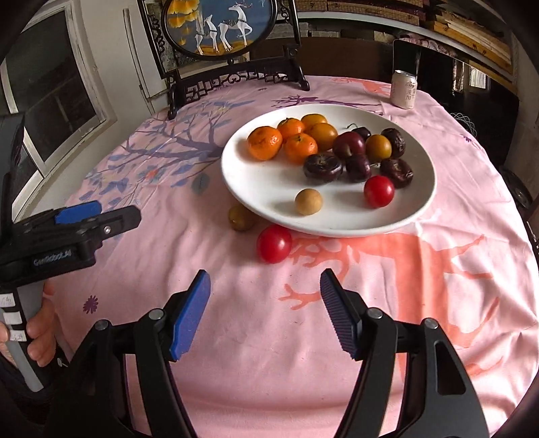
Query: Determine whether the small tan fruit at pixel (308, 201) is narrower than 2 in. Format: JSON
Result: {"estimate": true}
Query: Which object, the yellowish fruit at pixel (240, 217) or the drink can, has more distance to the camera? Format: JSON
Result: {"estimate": "drink can"}
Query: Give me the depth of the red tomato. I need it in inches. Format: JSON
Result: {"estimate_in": 6.6}
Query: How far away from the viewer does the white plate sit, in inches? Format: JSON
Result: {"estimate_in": 8.9}
